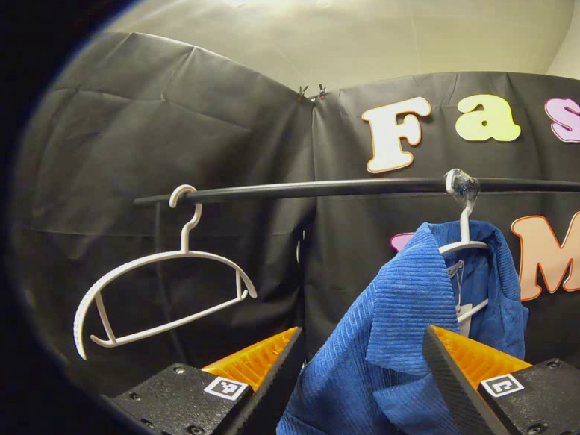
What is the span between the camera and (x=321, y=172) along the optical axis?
89.2cm

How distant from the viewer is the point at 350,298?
0.74 meters

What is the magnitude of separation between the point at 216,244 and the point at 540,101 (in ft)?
3.79

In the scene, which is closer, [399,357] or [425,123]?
[399,357]

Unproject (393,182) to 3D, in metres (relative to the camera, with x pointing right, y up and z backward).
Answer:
(0.097, 0.039, -0.210)

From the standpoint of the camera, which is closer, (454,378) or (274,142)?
(454,378)

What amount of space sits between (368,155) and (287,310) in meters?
0.67

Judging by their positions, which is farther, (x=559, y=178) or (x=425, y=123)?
(x=425, y=123)

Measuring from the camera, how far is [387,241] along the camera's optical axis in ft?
2.28

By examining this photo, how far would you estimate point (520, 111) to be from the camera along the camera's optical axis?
1.390ft

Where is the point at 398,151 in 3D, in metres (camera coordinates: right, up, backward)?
(0.347, 0.255, -0.698)

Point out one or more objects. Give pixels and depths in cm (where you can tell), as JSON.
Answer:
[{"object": "spare empty hanger", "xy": [162, 292]}, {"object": "jacket", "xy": [393, 352], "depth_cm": 11.0}]

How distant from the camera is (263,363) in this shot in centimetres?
9.6

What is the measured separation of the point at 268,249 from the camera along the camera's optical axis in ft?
2.40

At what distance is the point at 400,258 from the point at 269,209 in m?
0.64

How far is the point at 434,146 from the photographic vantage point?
62.7cm

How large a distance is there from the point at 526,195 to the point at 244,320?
91.3 centimetres

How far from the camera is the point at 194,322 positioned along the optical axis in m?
0.52
